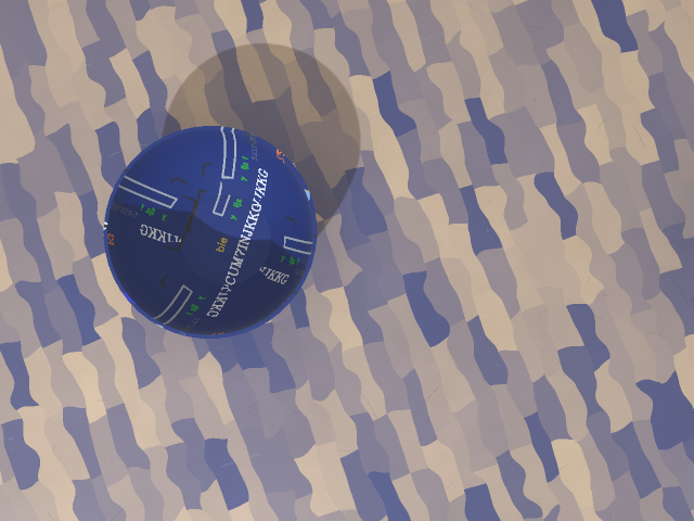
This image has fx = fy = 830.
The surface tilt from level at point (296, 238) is 59°.
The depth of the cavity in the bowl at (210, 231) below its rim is 4.8 cm.
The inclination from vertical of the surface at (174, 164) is 25°.
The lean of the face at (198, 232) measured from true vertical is 90°.
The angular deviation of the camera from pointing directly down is 3°.
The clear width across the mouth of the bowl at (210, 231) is 9.1 cm.
